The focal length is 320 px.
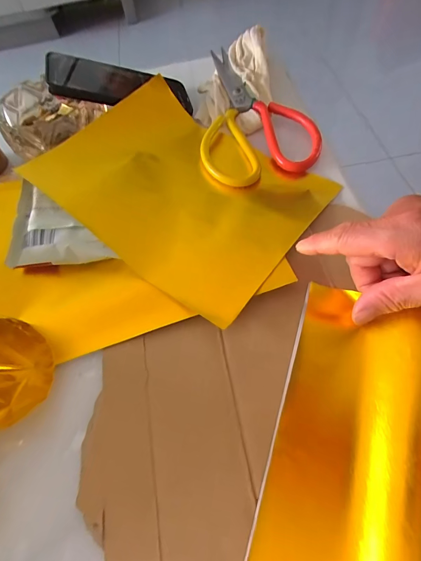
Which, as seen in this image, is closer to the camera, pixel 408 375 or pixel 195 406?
pixel 408 375

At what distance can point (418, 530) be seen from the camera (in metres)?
0.17

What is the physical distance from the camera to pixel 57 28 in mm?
1486

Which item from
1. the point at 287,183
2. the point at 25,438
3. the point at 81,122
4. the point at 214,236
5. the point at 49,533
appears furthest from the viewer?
the point at 81,122

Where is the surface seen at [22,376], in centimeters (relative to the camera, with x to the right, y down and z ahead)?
(-14.3, 7.3, 24.5)

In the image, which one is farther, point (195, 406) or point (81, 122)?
point (81, 122)

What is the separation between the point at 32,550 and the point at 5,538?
20 mm

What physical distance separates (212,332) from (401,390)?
130 mm

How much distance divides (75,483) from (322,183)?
31.8cm

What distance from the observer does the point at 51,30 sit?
4.845 feet

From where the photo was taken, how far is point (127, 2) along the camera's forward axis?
4.370 ft

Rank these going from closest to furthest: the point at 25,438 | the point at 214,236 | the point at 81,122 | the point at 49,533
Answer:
the point at 49,533, the point at 25,438, the point at 214,236, the point at 81,122

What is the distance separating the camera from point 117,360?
0.24m

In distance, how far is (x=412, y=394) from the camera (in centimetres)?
19.9

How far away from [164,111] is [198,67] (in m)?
0.16

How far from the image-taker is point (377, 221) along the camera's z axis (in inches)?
7.97

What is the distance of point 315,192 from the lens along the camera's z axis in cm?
31.5

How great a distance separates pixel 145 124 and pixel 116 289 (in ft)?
0.59

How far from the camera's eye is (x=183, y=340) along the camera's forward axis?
0.25 m

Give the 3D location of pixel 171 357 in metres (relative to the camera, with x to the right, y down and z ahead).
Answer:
(-0.030, 0.058, 0.243)

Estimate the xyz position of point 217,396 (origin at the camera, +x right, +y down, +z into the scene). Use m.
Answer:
(0.005, 0.084, 0.235)
